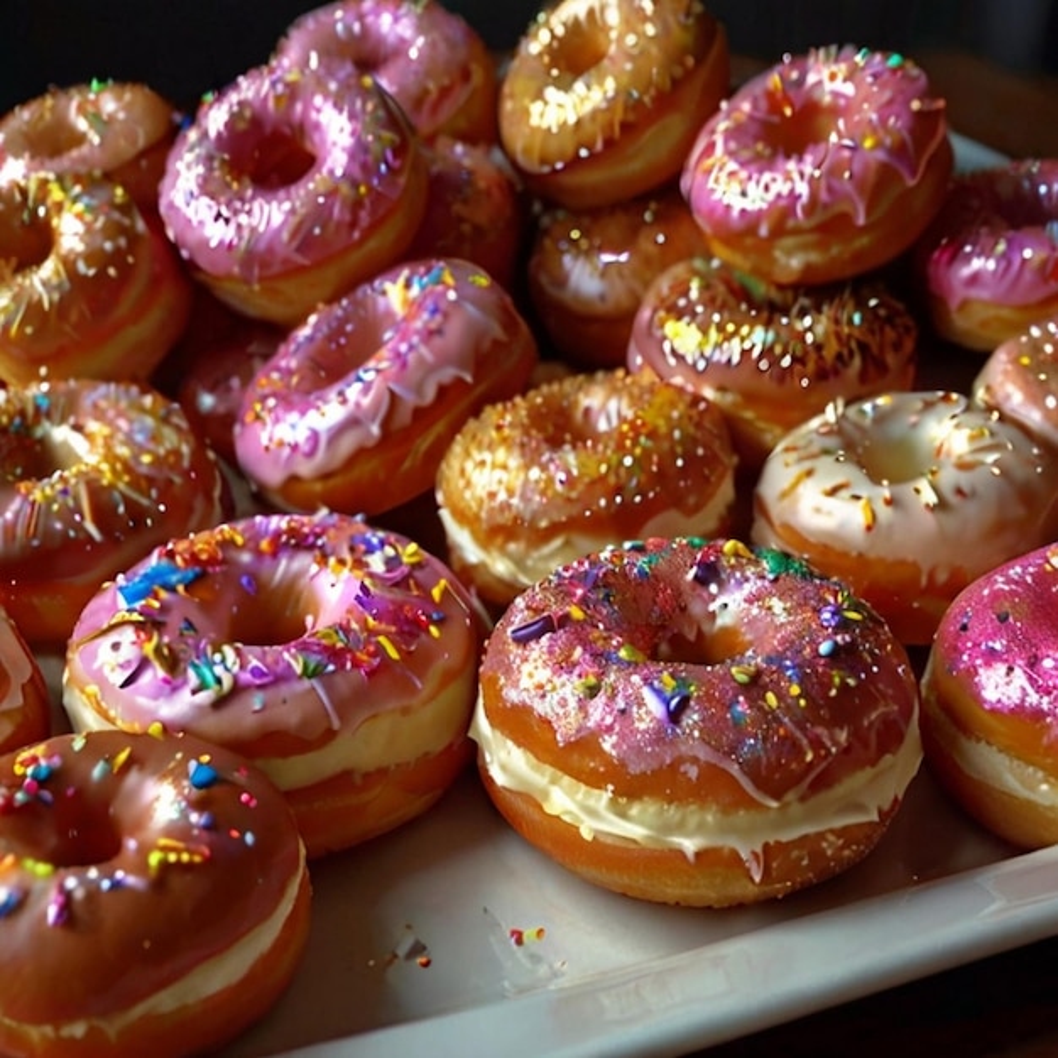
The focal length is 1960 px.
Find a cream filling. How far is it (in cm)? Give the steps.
Position in the image: (697, 818)
Edge pixels: (494, 781), (886, 808)
Apparent span = sqrt((886 - 494)^2 + (808 - 781)^2) = 393 px
True span: about 7.8 cm
Distance = focal length * true span / apparent span = 1960 * 7.8 / 393 = 38.9 cm
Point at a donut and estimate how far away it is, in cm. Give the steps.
Position in the image: (695, 720)
Edge pixels: (479, 697), (918, 744)
Apparent span = sqrt((918 - 479)^2 + (744 - 697)^2) = 442 px
True span: about 8.9 cm
Distance = focal length * true span / apparent span = 1960 * 8.9 / 442 = 39.5 cm
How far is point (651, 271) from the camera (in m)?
0.55
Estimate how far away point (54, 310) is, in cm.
53.1
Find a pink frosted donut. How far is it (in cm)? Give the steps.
Position in the image: (293, 663)
Edge pixels: (83, 612), (469, 707)
Apparent span = sqrt((469 - 83)^2 + (707 - 612)^2) = 398 px
True span: about 8.6 cm
Distance = focal length * true span / apparent span = 1960 * 8.6 / 398 = 42.4 cm
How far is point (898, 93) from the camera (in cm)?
50.3
